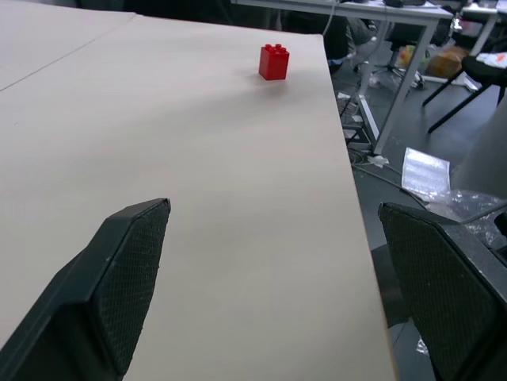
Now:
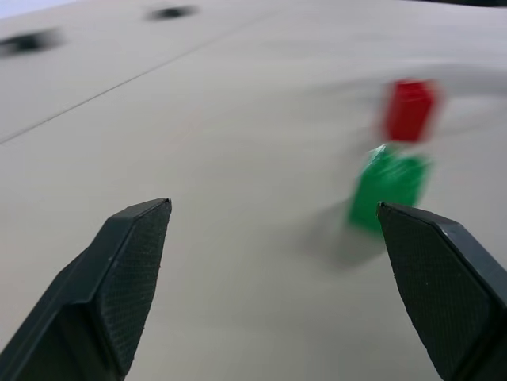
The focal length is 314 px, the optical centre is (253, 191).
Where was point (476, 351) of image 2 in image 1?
on the gripper
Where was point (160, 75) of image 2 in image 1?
out of view
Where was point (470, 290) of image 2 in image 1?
on the gripper
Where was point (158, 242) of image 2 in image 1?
on the gripper
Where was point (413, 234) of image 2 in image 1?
on the gripper
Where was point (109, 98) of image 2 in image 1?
out of view
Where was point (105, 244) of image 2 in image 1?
on the gripper
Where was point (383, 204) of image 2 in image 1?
on the gripper
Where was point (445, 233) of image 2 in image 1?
on the gripper
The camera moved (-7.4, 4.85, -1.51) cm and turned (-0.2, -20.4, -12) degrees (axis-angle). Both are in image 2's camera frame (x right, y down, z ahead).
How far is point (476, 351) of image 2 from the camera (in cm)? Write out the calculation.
Match in image 1: it moves with the camera, so can't triangulate
Depth ≈ 6.0 cm
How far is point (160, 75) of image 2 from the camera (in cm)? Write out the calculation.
Match in image 1: out of view, so can't triangulate
Depth ≈ 38.0 cm
